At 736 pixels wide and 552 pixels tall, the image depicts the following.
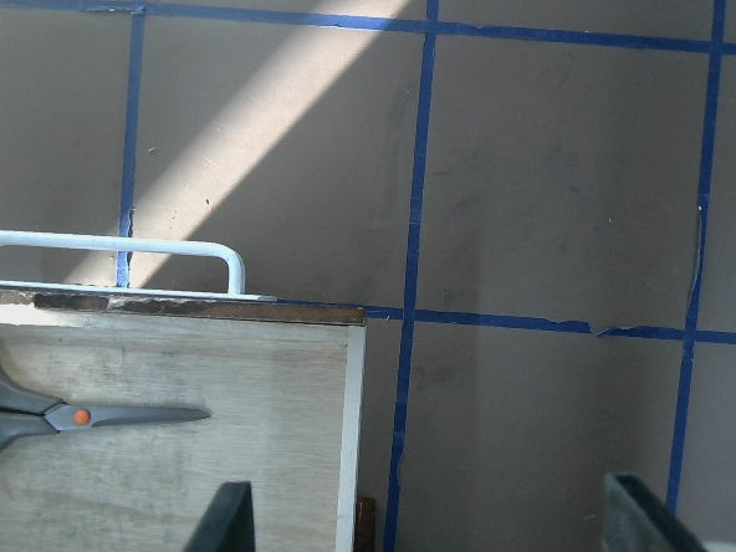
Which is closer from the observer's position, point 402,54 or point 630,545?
point 630,545

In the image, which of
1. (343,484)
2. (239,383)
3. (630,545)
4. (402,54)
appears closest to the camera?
(630,545)

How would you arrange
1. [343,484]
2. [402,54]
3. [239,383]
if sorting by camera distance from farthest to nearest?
[402,54] > [239,383] > [343,484]

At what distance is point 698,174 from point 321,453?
0.376 m

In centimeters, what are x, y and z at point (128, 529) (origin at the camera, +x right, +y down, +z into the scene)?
(-15.6, 16.5, 37.9)

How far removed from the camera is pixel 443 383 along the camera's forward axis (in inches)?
19.11

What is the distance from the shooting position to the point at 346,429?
1.103 feet

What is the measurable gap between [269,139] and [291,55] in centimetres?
7.2

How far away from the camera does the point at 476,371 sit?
0.484 meters

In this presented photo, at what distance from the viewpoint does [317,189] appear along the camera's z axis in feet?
1.583

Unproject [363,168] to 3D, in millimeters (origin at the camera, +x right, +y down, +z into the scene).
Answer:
(-4, -90, 480)

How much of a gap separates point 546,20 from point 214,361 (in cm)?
37.4

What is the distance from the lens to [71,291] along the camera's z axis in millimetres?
330

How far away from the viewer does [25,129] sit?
49.0 centimetres

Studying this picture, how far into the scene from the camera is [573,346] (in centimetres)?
47.9

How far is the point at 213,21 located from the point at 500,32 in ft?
0.780

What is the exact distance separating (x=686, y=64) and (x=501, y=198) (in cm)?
18.9

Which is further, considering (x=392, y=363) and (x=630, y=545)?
(x=392, y=363)

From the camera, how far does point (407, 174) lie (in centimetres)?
47.9

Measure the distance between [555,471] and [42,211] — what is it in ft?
1.598

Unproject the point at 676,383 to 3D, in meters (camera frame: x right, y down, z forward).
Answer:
(0.261, 0.091, 0.477)

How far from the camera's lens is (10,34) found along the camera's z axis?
487mm

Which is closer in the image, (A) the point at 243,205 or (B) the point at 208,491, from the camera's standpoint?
(B) the point at 208,491
